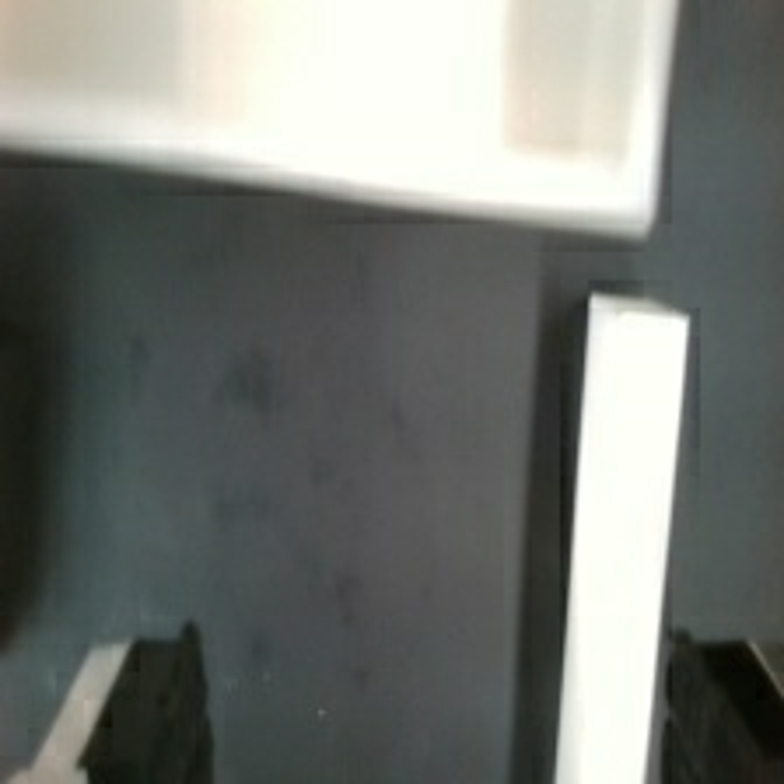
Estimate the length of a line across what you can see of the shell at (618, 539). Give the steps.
Actual size: about 3.5 cm
Endpoints: (570, 536), (671, 544)
Size in pixels = sqrt((671 - 570)^2 + (544 - 536)^2) = 101 px
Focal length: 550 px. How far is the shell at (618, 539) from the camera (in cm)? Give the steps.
Distance from the camera = focal length * actual size / size in pixels = 550 * 3.5 / 101 = 19.1 cm
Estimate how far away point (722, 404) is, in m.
0.206
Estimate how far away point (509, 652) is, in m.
0.218
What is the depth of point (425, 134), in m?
0.196
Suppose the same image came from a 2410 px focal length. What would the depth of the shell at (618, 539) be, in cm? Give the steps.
Distance from the camera = focal length * actual size / size in pixels = 2410 * 3.5 / 101 = 83.5 cm
